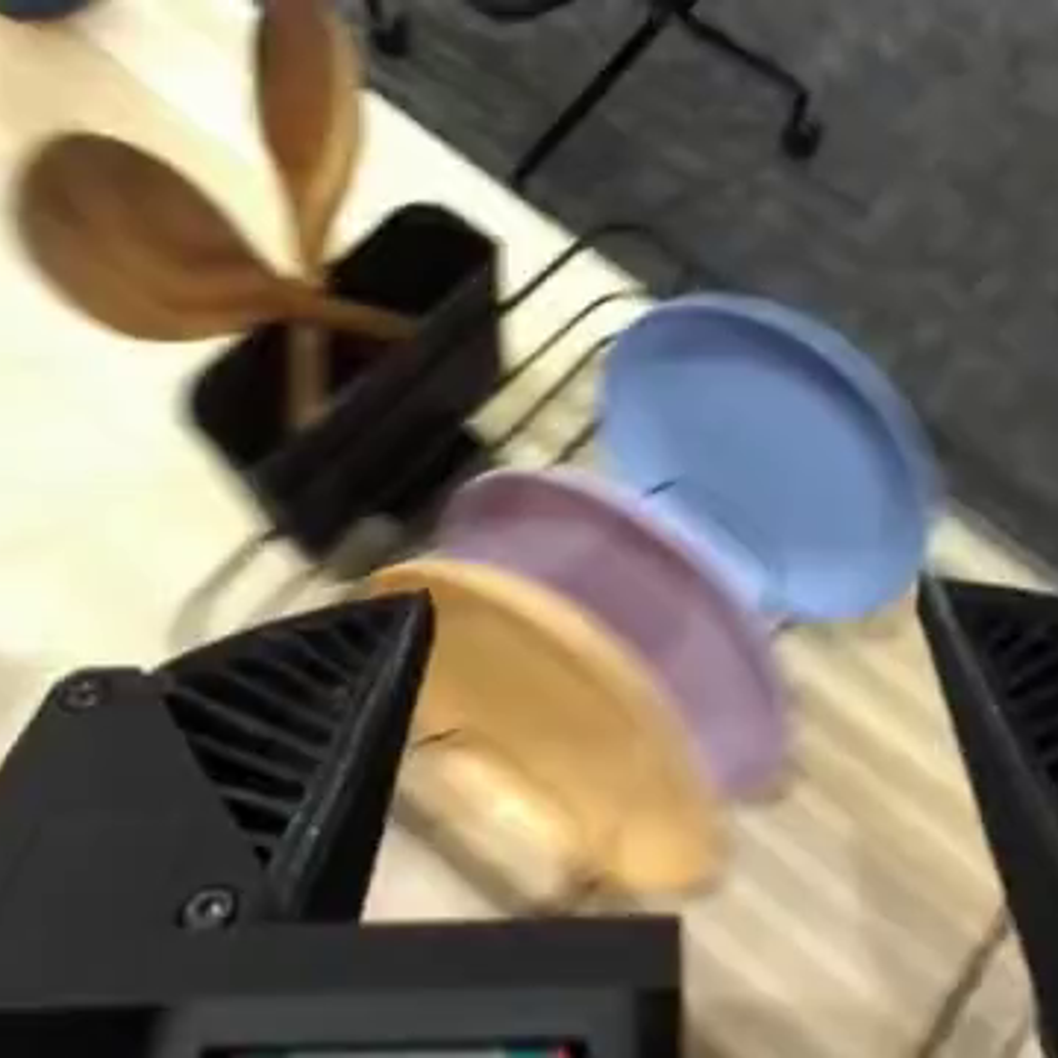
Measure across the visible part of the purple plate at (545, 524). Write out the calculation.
True span ≈ 15.9 cm
Edge pixels: (483, 476), (785, 733)
Span in the image = √((785 − 483)² + (733 − 476)²) = 397 px
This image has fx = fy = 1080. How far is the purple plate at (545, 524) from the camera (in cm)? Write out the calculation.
Distance from the camera = focal length × true span ÷ span in the image = 1080 × 15.9 ÷ 397 = 43.3 cm
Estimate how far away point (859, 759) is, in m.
0.541
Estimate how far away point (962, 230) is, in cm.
186.8
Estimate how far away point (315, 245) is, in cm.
44.2
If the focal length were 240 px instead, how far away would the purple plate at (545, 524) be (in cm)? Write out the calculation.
Distance from the camera = focal length × true span ÷ span in the image = 240 × 15.9 ÷ 397 = 9.6 cm
